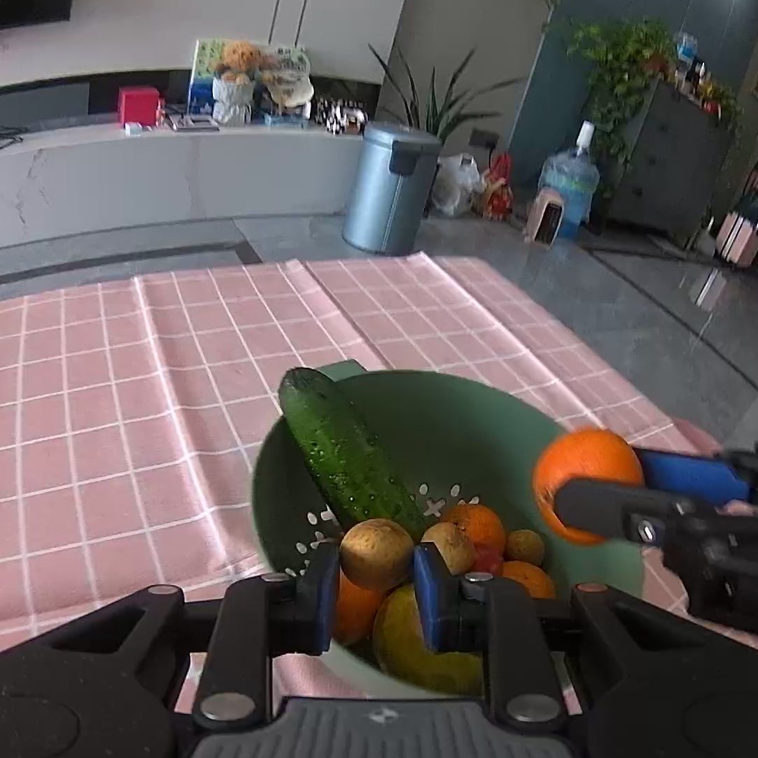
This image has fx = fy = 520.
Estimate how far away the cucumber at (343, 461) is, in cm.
23.6
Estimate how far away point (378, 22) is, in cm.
148.2
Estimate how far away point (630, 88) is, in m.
1.92
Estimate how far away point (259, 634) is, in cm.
8.0
